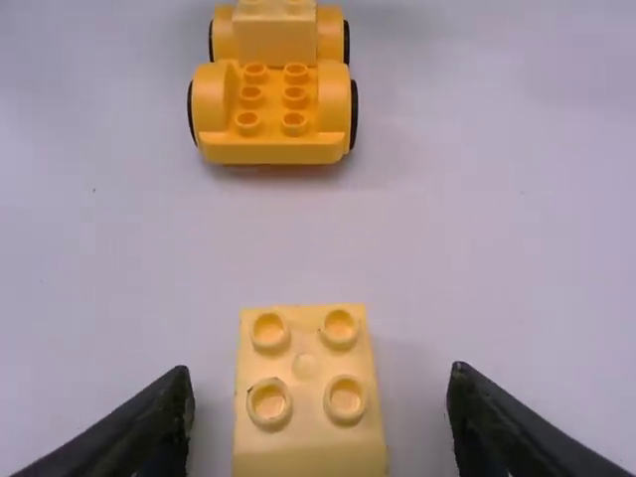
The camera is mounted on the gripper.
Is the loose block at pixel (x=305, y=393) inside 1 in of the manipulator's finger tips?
Yes.
